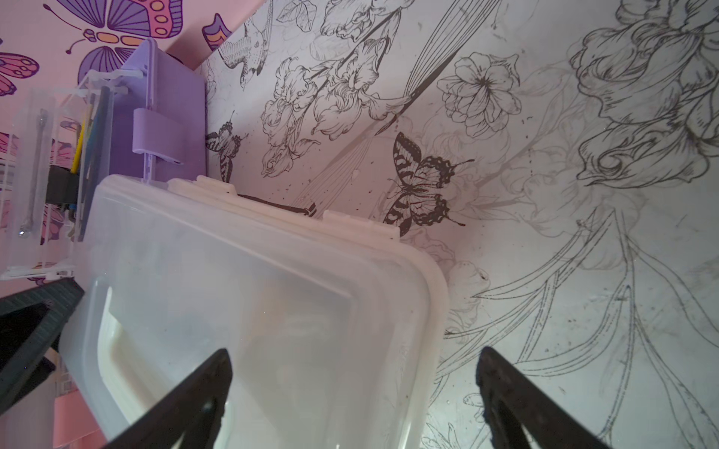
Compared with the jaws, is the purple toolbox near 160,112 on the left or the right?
left
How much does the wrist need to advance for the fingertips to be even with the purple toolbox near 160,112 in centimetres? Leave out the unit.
25.5
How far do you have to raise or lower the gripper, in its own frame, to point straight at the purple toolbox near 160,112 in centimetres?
6.1 up
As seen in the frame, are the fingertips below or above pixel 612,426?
above
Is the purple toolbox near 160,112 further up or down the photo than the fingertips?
up
